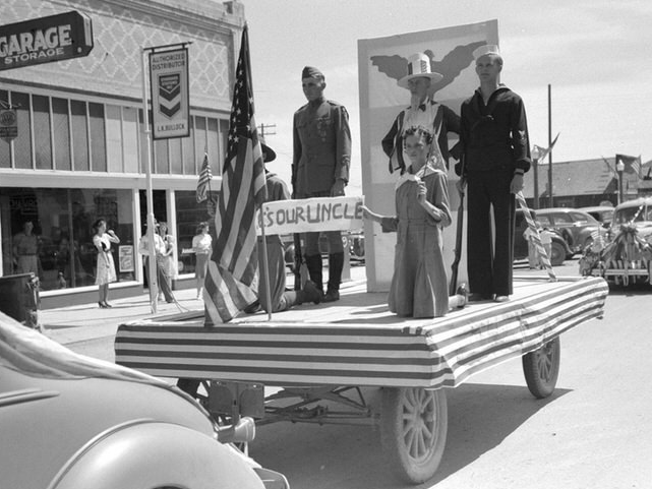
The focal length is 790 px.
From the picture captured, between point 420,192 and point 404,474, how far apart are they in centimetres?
178

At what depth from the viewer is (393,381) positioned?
4.26 m

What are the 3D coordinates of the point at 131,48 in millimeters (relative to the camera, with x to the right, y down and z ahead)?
(-4570, -4629, 18851)

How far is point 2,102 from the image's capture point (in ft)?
52.6

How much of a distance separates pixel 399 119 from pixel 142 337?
305cm

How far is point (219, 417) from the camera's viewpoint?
5.01m

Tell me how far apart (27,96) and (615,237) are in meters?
12.4

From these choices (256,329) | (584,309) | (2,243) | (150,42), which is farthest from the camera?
(150,42)

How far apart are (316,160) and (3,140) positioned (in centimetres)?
1121

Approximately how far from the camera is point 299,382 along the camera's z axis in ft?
14.9

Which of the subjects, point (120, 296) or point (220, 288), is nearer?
point (220, 288)

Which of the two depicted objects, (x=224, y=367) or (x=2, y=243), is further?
(x=2, y=243)

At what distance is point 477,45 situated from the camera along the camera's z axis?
23.8 ft

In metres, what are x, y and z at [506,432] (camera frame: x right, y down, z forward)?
(1.38, 1.44, 6.03)

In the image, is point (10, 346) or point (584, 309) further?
point (584, 309)

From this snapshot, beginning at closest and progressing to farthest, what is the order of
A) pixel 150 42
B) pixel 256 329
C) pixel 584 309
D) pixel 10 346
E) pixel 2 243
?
1. pixel 10 346
2. pixel 256 329
3. pixel 584 309
4. pixel 2 243
5. pixel 150 42

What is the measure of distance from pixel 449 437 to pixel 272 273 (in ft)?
5.96

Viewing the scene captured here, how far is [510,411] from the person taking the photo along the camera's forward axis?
6688mm

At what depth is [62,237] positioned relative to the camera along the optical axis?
17.7m

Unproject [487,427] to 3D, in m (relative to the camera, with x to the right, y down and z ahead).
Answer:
(1.27, 1.44, 6.19)

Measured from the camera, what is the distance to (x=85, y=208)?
59.6ft

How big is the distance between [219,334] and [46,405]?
2563mm

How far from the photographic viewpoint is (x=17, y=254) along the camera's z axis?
1629 cm
